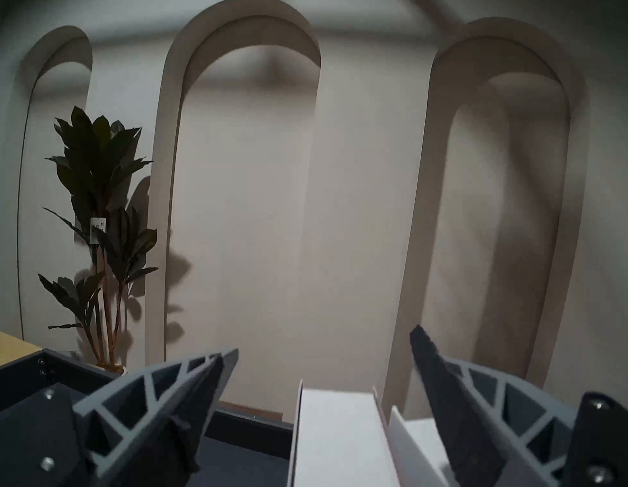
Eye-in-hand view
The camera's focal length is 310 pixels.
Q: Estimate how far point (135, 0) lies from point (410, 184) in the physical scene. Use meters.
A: 1.78 m
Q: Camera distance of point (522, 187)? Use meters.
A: 1.47 m
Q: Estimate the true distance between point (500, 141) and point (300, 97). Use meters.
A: 1.04 m
